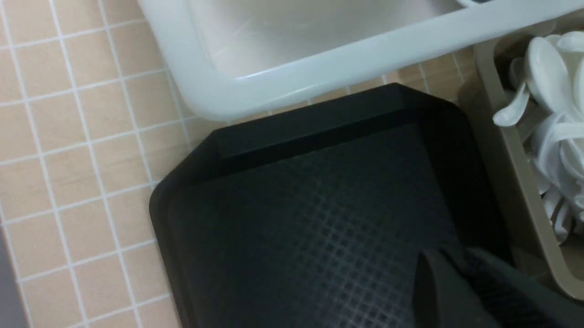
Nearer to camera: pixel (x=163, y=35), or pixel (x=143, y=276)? pixel (x=163, y=35)
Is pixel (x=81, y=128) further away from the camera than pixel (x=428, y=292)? yes
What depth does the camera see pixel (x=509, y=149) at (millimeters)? 333
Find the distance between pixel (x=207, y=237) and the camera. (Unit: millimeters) 365
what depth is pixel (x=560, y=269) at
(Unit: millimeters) 327
